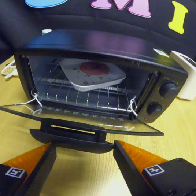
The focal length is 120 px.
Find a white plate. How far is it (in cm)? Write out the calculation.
Location: (93, 78)
Endpoints: (64, 73), (123, 79)
Span in pixels = √((123 − 64)² + (79 − 73)²) = 59 px
Real span ≈ 16.8 cm
Depth = focal length × real span / span in pixels = 120 × 16.8 / 59 = 34.2 cm
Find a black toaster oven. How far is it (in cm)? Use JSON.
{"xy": [104, 46], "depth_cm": 19.5}
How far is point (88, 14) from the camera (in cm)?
51.9
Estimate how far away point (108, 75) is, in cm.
33.5
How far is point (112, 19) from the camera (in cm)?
53.6
